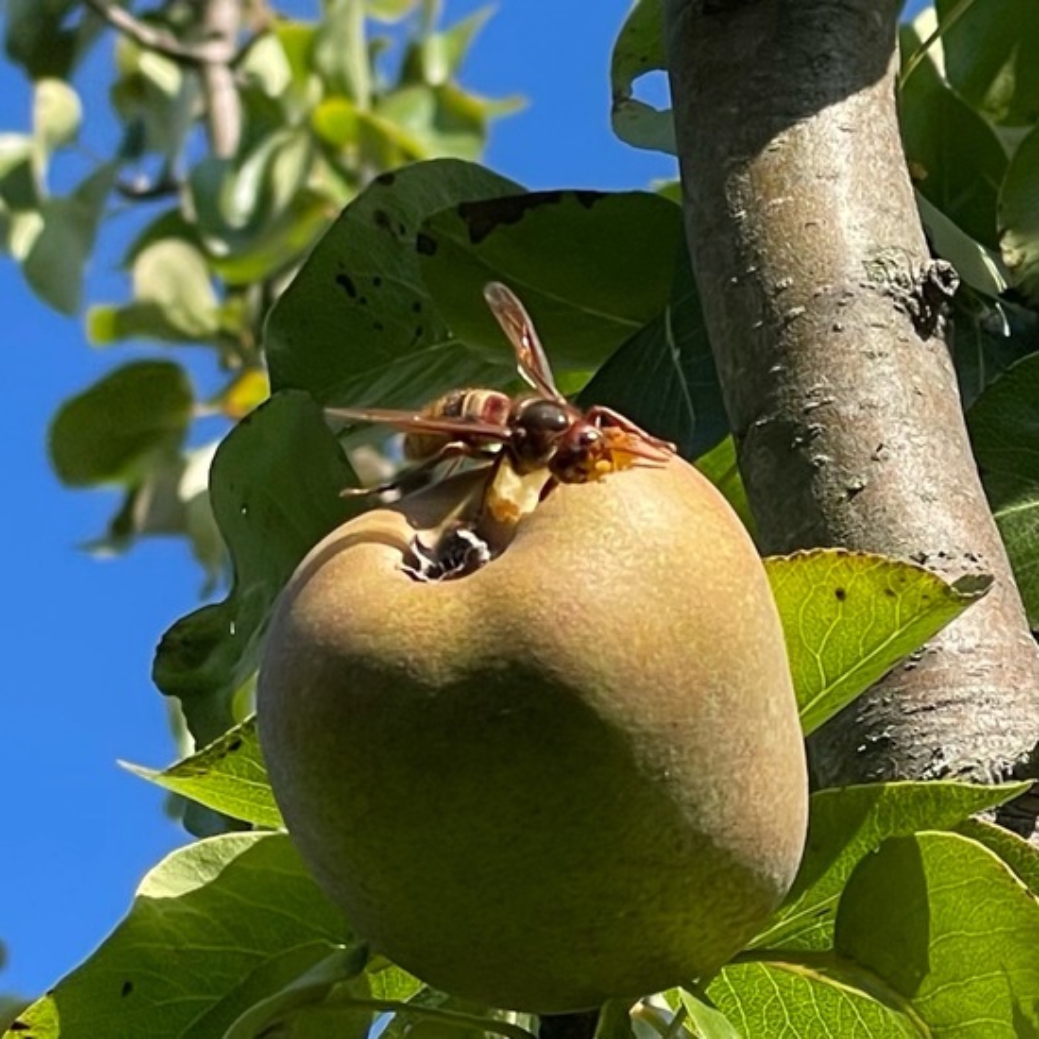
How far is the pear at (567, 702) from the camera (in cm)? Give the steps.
Edge pixels: (560, 486), (560, 1015)
True size ≈ 5.9 cm
Size in the image = 1015 − 486 = 529 px
Focal length ≈ 4240 px
Distance = focal length × true size / size in the image = 4240 × 5.9 / 529 = 47.3 cm
